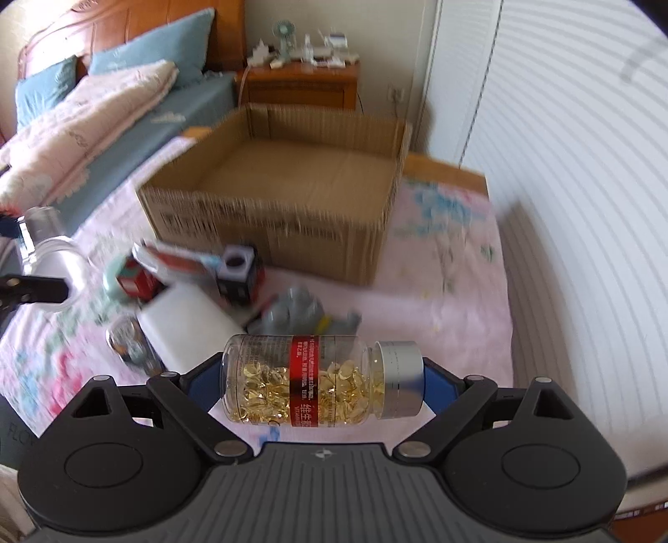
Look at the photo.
Guess how far the tape measure at [125, 343] is from the lens.
Answer:
24.0 centimetres
How far is the nightstand at [305, 84] from where the picture was taken?
Answer:
98.6 centimetres
If I'm looking through this camera, how far away is point [437, 178]?
Answer:
42.0 centimetres
camera to the capsule bottle at [317, 382] distance pls
Answer:
10.9 centimetres
